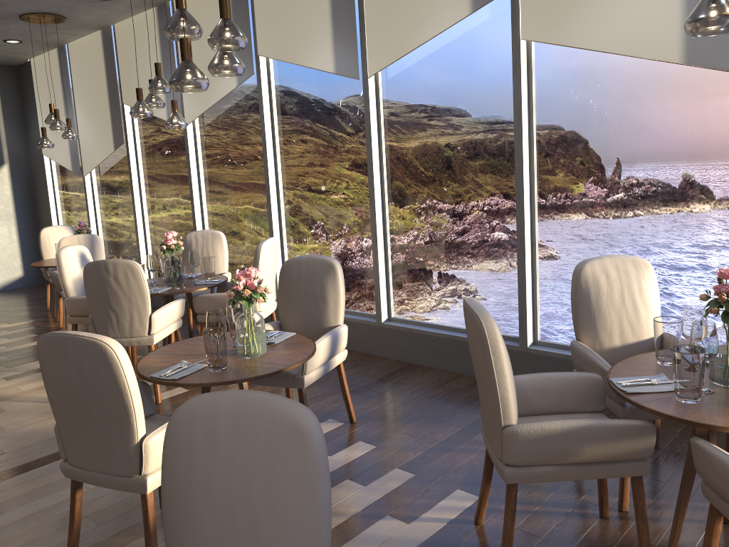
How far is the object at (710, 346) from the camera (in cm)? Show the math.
Opposite edges: (702, 317), (710, 394)
Physical size ≈ 26.8 cm
Size in the image = sqrt((710 - 702)^2 + (394 - 317)^2) = 77 px
Focal length ≈ 630 px
Distance = focal length * physical size / size in the image = 630 * 26.8 / 77 = 219.3 cm
